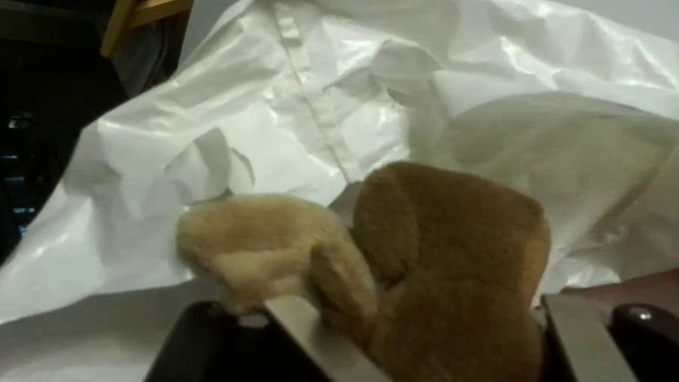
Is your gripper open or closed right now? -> Your gripper is open, with its jaws apart.
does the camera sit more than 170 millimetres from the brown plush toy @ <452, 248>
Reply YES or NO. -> NO
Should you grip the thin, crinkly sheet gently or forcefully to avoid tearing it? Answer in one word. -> Gently
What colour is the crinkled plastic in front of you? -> Shiny white
